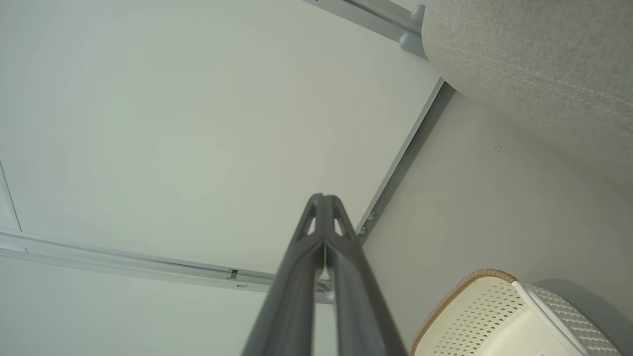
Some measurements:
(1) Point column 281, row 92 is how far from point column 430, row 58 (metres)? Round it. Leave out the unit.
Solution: 0.41
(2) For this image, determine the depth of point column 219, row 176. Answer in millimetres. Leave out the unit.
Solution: 815
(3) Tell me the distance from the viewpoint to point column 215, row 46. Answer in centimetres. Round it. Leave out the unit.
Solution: 63
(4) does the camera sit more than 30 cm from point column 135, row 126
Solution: Yes.
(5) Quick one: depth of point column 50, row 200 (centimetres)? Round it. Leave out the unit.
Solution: 79
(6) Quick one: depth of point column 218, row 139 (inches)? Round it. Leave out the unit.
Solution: 30
